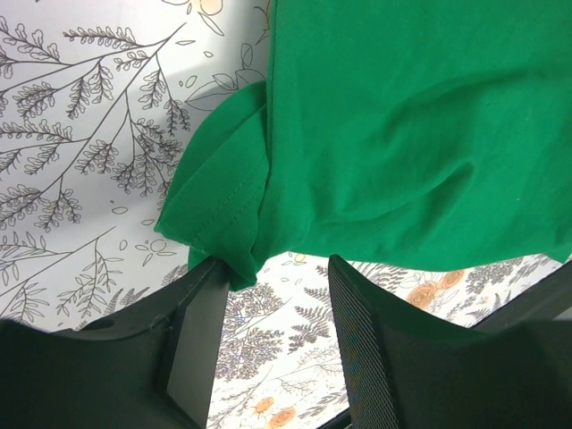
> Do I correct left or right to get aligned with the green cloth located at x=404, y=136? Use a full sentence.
To center on the green cloth located at x=404, y=136, the arm must translate right.
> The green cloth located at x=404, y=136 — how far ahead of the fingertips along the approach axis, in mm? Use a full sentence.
Looking down the gripper's axis, the fingertips are behind the green cloth located at x=404, y=136 by 84 millimeters.
